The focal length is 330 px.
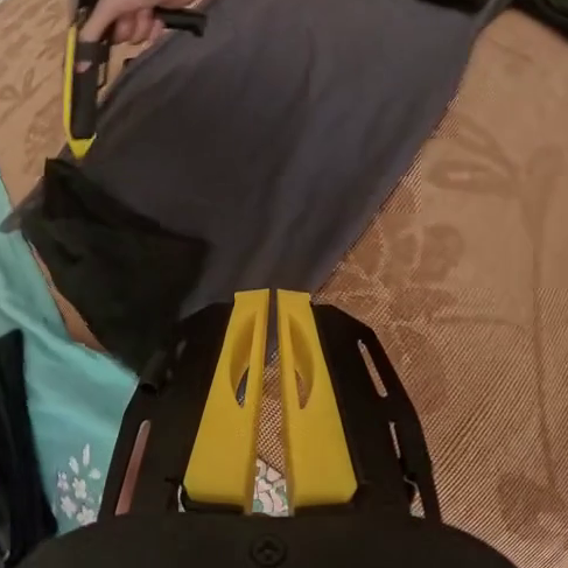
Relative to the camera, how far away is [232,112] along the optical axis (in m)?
0.288

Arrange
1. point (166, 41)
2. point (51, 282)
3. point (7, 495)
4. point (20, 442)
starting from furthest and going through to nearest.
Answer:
point (166, 41), point (51, 282), point (20, 442), point (7, 495)

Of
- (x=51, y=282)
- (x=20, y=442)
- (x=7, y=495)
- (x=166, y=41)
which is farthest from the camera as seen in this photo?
(x=166, y=41)

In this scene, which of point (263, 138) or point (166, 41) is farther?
point (166, 41)

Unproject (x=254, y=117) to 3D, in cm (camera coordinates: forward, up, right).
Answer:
(28.2, 15.4, -2.6)

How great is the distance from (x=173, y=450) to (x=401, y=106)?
0.301 m

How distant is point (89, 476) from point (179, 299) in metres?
0.171

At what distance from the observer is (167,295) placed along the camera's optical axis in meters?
0.246

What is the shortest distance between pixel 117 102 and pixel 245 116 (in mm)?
174

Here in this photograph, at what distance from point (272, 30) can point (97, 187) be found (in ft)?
0.858

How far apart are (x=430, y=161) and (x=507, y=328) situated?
145 millimetres

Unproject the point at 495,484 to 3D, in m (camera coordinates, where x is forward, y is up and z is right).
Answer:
(0.171, -0.134, 0.145)

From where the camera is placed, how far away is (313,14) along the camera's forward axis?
31.6 centimetres

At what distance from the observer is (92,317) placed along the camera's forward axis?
0.252 meters

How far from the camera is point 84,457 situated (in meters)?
0.221

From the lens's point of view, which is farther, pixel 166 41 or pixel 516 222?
pixel 166 41

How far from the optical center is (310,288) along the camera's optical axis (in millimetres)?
231

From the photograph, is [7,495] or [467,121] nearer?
[7,495]

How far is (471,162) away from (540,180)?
0.067 m

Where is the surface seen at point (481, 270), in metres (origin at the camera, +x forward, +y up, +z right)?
(0.220, 0.012, 0.146)

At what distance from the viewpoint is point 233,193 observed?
26.2 cm

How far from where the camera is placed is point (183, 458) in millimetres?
64

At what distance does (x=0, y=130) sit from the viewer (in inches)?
14.90
